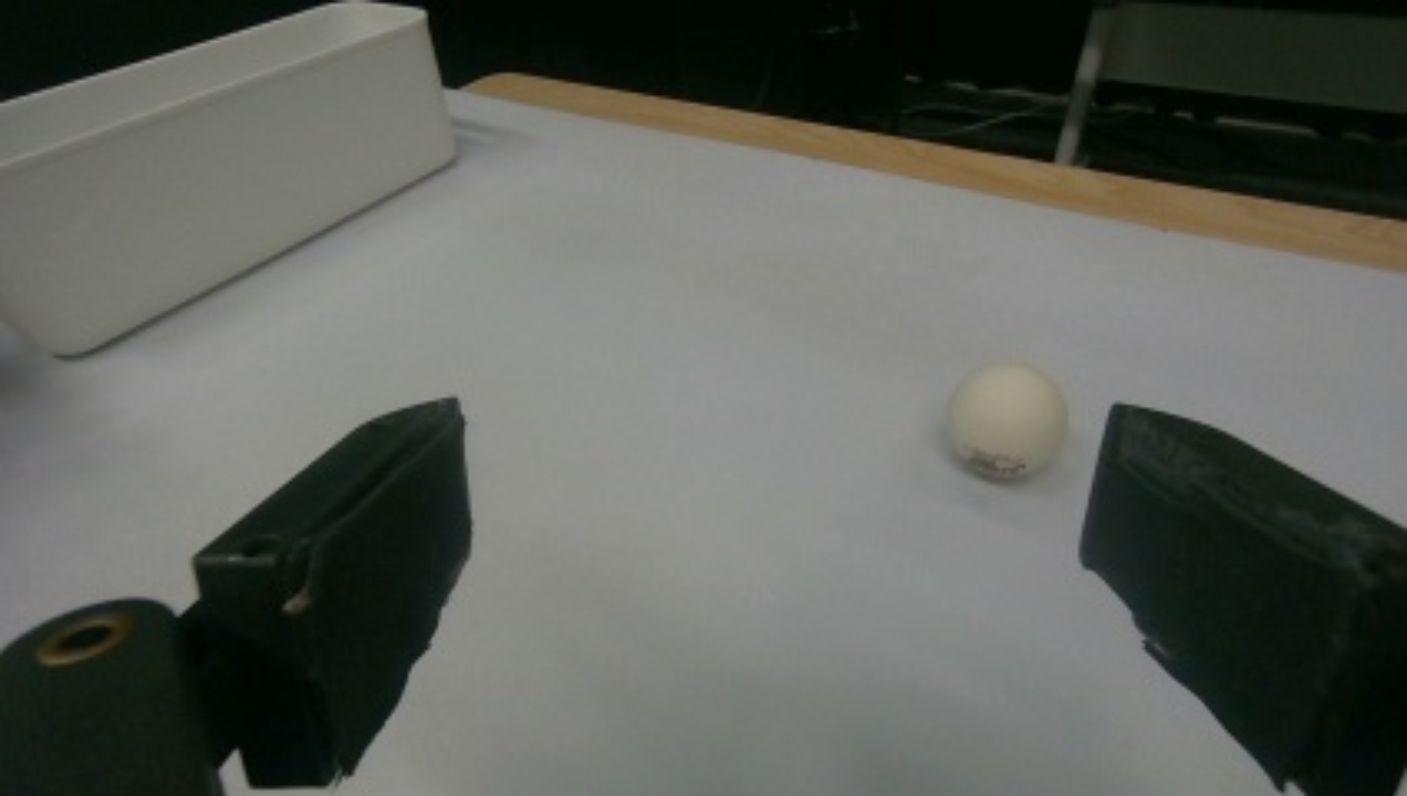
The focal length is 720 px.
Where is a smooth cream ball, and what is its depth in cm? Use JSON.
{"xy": [1010, 412], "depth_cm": 23.5}
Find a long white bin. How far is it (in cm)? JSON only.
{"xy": [184, 160], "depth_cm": 35.7}
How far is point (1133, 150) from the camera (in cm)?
173.8
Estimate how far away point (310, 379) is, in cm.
33.1
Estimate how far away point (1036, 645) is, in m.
0.210
